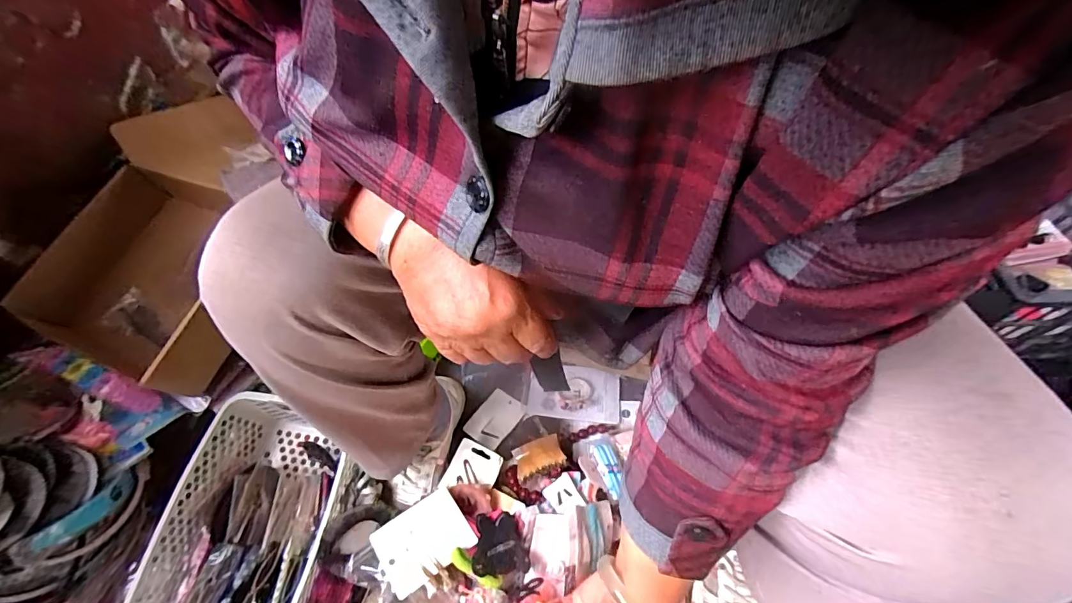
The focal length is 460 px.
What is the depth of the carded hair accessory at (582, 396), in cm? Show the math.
Endpoints: (528, 387), (620, 399)
Physical span ≈ 14.4 cm
Apparent span = √((620 − 528)² + (399 − 387)²) = 93 px
Depth = focal length × physical span / apparent span = 460 × 14.4 / 93 = 71.2 cm
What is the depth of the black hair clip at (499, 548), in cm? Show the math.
Endpoints: (500, 511), (500, 575)
Physical span ≈ 7.5 cm
Apparent span = 575 − 511 = 64 px
Depth = focal length × physical span / apparent span = 460 × 7.5 / 64 = 53.9 cm
